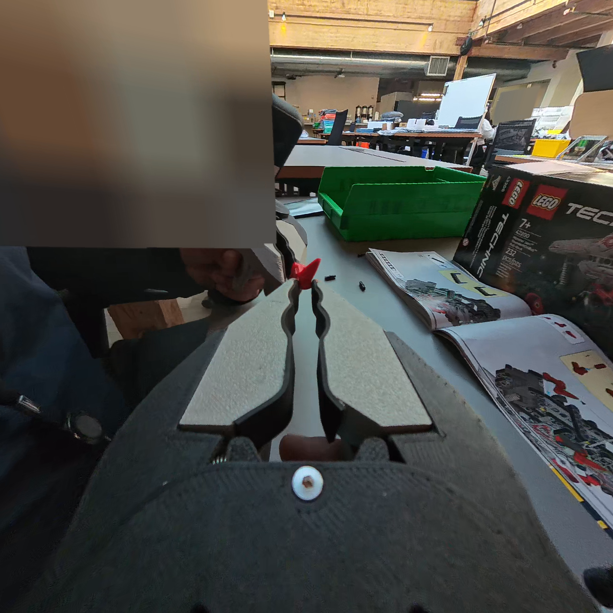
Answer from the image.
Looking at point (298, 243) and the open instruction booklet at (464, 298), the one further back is the open instruction booklet at (464, 298).
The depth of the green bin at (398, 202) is 17 inches.
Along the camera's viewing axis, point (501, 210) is 13 inches out.
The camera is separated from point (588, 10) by 174 inches.
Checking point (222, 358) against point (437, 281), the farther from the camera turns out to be point (437, 281).
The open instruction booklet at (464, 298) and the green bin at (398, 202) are 9 inches apart.
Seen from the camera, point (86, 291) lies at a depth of 14 inches.
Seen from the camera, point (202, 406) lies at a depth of 3 inches.
